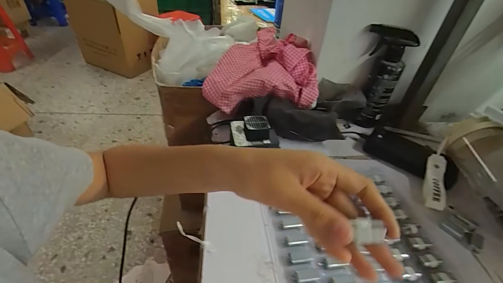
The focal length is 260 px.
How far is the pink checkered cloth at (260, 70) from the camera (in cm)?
58.3
